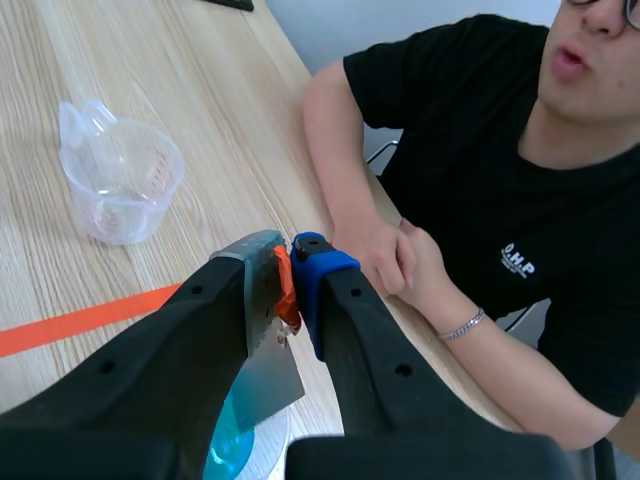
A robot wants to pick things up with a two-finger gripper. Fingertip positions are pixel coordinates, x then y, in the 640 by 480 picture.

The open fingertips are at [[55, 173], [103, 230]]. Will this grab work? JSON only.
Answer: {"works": false, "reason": "finger_hits_object"}

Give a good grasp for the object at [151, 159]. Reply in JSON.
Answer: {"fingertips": [[38, 207], [115, 198]]}

